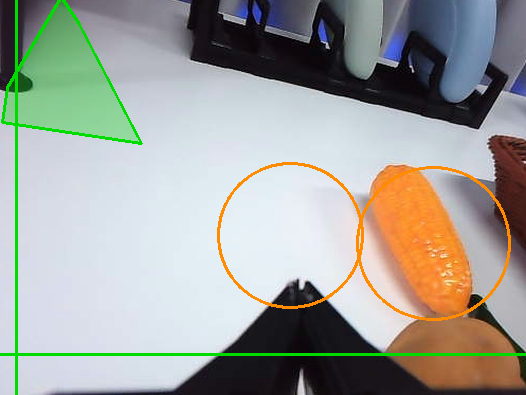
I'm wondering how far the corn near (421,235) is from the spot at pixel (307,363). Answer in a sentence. The spot at pixel (307,363) and the corn near (421,235) are 224 mm apart.
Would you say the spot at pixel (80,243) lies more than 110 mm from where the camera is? yes
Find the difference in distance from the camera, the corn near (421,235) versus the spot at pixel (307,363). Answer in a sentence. Relative to the camera, the corn near (421,235) is deeper than the spot at pixel (307,363) by 202 mm.
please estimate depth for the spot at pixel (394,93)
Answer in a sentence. The estimated depth of the spot at pixel (394,93) from the camera is 610 mm.
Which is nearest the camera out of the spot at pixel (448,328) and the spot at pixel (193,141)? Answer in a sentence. Weighing the spot at pixel (448,328) against the spot at pixel (193,141) for camera distance, the nearer is the spot at pixel (448,328).
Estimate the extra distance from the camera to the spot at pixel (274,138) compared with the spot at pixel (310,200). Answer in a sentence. The difference in camera distance, the spot at pixel (274,138) minus the spot at pixel (310,200), is 68 mm.
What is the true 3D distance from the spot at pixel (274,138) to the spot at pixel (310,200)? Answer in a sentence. Taking depth into account, the spot at pixel (274,138) and the spot at pixel (310,200) are 93 mm apart.
